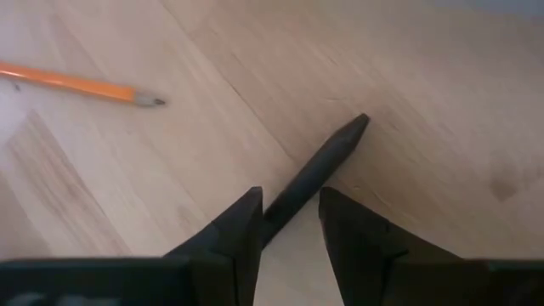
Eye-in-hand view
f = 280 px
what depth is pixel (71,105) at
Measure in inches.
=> Estimated at 5.4 inches.
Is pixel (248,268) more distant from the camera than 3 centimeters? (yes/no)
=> yes
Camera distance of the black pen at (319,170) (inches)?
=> Approximately 3.8 inches.
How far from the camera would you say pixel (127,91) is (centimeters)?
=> 12.4 centimeters or so.
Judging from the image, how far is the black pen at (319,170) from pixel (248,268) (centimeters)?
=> That's roughly 4.1 centimeters.
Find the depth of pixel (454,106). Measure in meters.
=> Pixel (454,106) sits about 0.088 meters away.
